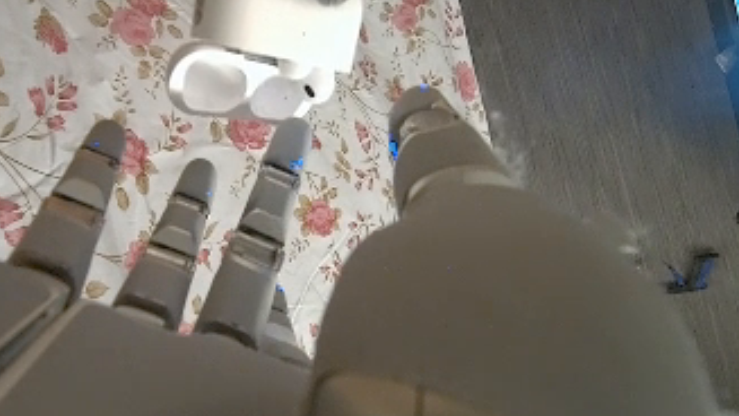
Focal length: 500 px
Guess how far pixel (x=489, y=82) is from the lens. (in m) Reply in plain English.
Measured from the camera, pixel (x=489, y=82) is 2.00 meters away.
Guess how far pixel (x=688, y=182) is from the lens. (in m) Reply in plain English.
Measured from the camera, pixel (x=688, y=182) is 1.76 meters away.
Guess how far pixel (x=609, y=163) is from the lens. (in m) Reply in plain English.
Measured from the camera, pixel (x=609, y=163) is 1.87 meters away.
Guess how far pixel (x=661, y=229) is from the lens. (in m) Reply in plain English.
Measured from the camera, pixel (x=661, y=229) is 1.82 meters away.
